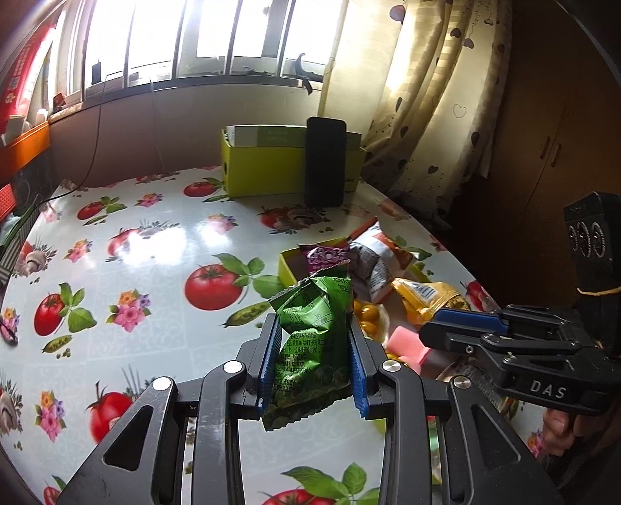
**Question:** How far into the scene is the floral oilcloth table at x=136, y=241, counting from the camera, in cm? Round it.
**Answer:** 28 cm

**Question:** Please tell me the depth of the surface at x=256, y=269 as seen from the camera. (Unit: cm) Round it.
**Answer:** 28 cm

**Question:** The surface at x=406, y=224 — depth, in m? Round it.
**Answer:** 0.43 m

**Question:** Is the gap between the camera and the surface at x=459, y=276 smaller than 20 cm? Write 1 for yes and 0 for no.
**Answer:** 0

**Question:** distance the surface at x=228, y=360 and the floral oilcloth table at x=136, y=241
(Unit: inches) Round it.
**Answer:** 9 in

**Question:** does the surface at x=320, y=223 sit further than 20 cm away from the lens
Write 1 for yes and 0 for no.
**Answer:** 1

